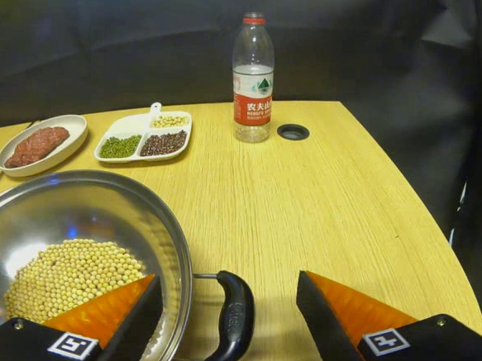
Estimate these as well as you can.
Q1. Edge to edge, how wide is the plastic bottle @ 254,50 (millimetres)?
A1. ~59 millimetres

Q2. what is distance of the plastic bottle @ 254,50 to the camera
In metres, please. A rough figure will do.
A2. ~0.34 metres

